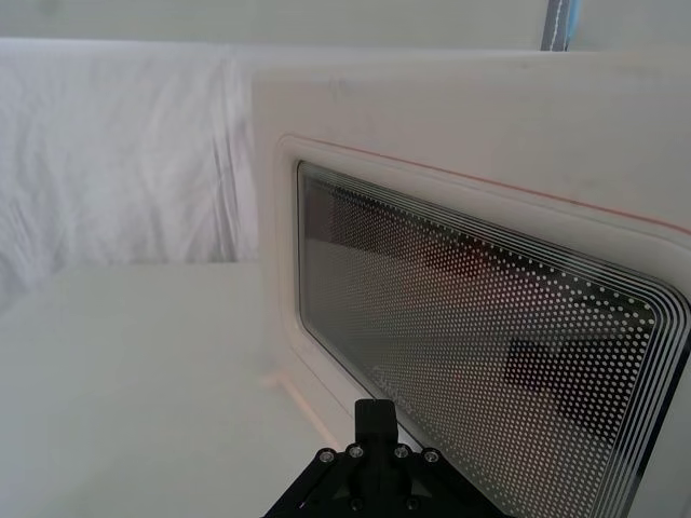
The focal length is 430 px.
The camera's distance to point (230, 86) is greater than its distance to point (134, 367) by 210 mm.
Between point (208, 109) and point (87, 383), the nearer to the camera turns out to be point (87, 383).
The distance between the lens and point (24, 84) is 582 mm.
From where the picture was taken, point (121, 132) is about 616 mm away.
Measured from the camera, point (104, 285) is 550 mm away.
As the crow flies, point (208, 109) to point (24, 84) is 246 mm.
